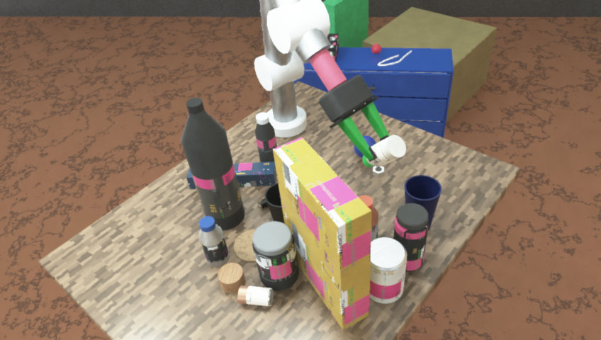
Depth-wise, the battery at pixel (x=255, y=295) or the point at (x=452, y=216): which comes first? battery at pixel (x=255, y=295)
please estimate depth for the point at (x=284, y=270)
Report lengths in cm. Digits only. 88
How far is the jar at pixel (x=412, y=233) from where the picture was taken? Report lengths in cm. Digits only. 85
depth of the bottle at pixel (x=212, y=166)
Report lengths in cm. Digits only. 93
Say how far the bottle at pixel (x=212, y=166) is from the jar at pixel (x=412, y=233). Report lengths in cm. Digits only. 40
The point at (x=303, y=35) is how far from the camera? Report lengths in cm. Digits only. 92
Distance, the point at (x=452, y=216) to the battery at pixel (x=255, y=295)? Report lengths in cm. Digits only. 46
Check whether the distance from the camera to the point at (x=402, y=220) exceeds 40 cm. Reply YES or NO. YES
